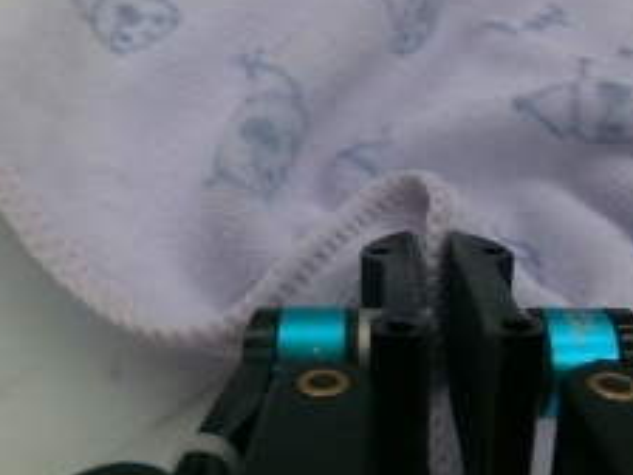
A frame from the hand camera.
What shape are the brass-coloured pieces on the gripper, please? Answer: Round, like rings.
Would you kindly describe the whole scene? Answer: A black gripper with bright blue cylindrical parts is holding the stitched edge of a pale lavender cloth. The cloth has faint blue cartoon-like drawings on it and lies in soft folds over a pale surface.
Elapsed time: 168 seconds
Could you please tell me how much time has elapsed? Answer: 168 seconds.
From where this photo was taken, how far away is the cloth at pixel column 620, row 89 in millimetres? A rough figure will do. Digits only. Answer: 125
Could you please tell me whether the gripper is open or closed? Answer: Closed, pinching some fabric.
